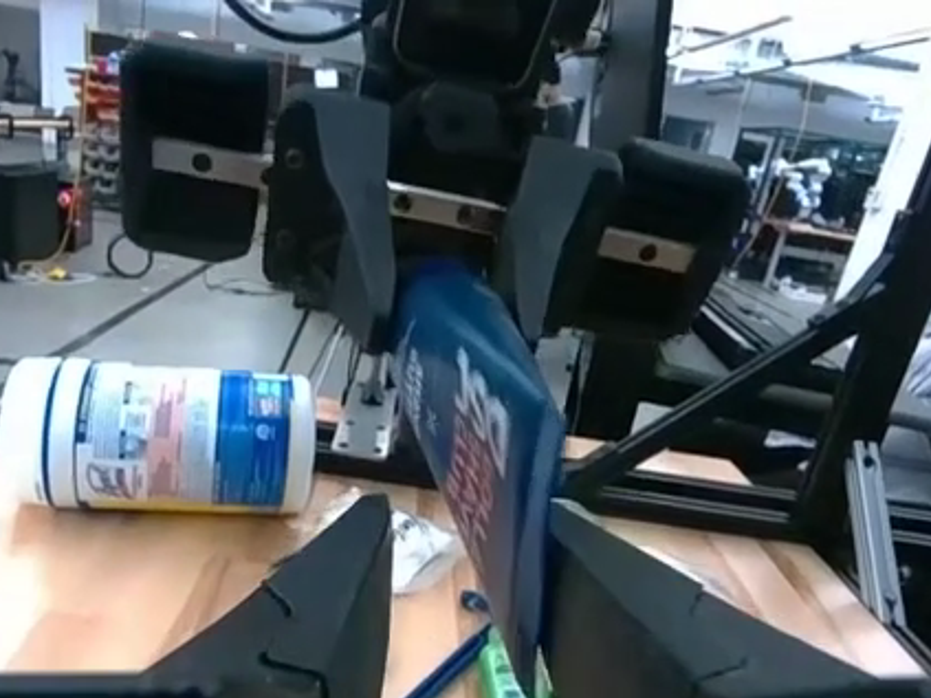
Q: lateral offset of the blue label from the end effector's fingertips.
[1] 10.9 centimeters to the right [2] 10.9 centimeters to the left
[2]
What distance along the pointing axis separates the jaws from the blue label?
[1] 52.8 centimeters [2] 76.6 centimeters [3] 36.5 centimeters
[3]
